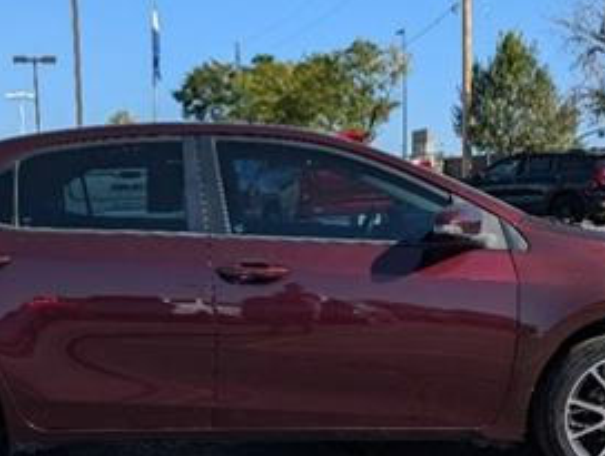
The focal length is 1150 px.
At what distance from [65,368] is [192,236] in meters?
0.77

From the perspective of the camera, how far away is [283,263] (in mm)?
4795

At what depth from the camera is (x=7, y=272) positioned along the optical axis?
15.7 feet

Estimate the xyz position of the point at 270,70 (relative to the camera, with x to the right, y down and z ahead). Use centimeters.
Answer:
(-181, -864, 6473)

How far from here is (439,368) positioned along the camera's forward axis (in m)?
4.80

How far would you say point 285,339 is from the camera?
4758 mm

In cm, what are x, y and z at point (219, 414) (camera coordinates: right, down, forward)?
(-35, 79, 482)

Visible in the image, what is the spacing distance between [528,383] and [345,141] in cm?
129

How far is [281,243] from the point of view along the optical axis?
4.84 metres

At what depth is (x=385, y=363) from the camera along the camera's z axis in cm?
478

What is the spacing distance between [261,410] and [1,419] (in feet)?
3.75

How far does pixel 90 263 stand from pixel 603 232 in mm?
2233

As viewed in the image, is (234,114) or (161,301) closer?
(161,301)

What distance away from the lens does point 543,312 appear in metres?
4.82

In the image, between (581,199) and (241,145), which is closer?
(241,145)

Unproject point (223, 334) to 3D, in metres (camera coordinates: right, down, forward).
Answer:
(-0.33, 0.44, 4.76)

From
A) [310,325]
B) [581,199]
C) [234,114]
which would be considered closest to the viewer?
[310,325]

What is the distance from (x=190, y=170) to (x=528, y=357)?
1.63m

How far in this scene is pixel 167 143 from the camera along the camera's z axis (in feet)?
16.5

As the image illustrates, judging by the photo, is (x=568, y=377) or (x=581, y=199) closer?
(x=568, y=377)

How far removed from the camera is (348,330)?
476 centimetres

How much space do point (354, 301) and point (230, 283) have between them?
0.52m

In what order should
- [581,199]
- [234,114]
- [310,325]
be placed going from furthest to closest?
[234,114] > [581,199] > [310,325]
